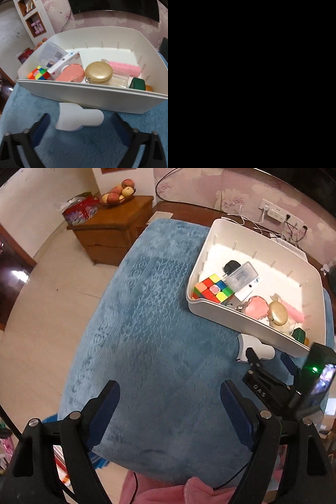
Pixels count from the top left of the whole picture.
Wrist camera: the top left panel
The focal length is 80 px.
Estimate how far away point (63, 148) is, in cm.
11.7
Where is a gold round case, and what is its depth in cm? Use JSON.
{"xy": [98, 72], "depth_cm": 13.9}
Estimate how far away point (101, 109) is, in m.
0.143
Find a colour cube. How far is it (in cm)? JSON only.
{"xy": [37, 74], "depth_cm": 16.8}
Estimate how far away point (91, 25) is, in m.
0.733
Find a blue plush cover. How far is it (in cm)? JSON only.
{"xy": [86, 146], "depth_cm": 11.4}
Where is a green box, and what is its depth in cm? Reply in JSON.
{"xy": [137, 84], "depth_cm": 11.4}
